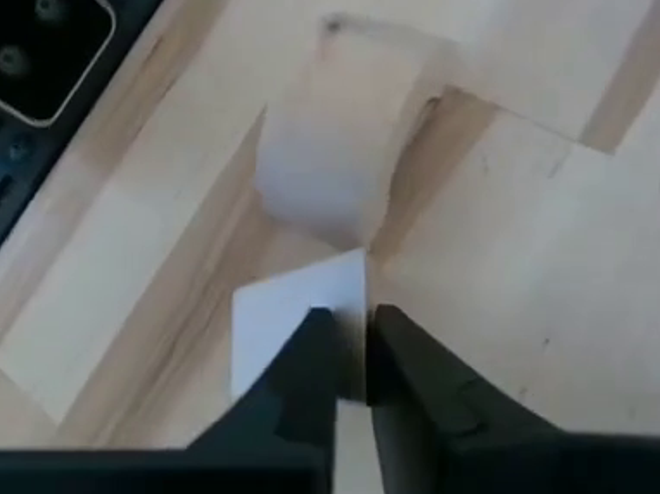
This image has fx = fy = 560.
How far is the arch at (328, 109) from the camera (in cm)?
13.1
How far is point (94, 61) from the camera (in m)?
0.175
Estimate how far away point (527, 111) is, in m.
0.139
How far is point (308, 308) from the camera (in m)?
0.110
